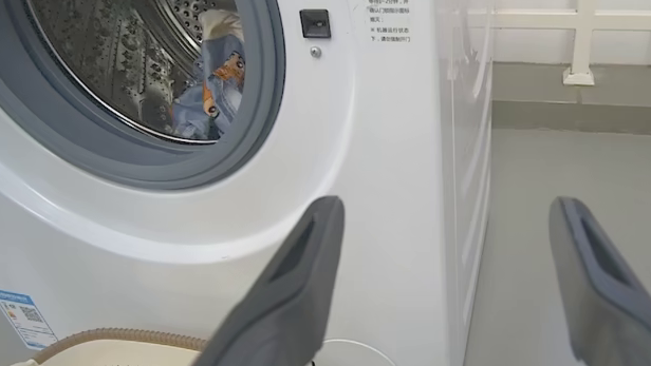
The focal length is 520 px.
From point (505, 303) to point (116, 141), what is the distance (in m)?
0.500

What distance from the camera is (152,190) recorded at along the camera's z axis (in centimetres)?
52.7

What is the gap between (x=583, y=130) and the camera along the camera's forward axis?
0.994 meters

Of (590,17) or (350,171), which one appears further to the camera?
(590,17)

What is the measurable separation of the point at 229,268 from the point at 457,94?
26.8 centimetres

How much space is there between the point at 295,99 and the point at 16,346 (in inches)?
23.84

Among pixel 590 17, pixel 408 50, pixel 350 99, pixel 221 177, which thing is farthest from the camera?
pixel 590 17

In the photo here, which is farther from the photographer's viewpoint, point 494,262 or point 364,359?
point 494,262

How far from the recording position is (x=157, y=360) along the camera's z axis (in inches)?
23.05

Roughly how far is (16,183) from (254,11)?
34.4 cm

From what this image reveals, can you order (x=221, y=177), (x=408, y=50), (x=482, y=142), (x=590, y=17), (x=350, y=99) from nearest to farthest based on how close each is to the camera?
(x=408, y=50) < (x=350, y=99) < (x=221, y=177) < (x=482, y=142) < (x=590, y=17)

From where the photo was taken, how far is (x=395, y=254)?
43.8 cm

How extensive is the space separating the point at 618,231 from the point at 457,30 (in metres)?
0.549

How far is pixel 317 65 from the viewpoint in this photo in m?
0.384

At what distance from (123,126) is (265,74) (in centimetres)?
24.2

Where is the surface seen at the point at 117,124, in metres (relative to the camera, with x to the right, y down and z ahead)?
(-0.211, -0.062, 0.577)

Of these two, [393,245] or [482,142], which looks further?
[482,142]

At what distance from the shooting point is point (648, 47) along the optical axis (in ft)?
3.268

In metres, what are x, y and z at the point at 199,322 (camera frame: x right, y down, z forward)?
(-0.127, 0.142, 0.586)

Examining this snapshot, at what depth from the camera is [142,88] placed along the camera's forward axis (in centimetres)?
65.8

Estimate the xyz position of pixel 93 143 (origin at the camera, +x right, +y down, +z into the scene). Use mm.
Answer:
(-218, -39, 537)

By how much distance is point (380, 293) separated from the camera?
0.471m

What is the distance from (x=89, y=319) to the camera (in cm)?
65.4
